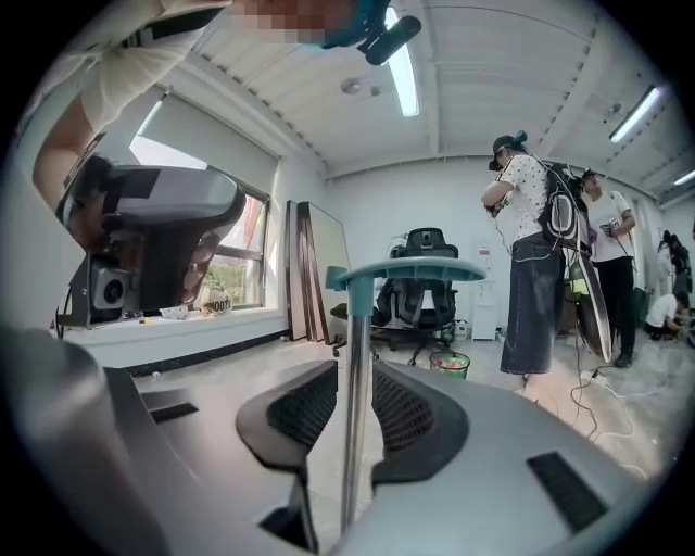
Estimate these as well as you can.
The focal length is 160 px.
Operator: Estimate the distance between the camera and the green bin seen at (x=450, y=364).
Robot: 0.82 m
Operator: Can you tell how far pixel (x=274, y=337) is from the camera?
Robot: 1.89 m
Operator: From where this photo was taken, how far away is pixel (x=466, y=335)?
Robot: 1.87 m
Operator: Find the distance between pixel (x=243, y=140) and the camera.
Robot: 1.70 m
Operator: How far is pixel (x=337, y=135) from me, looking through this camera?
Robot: 2.24 m
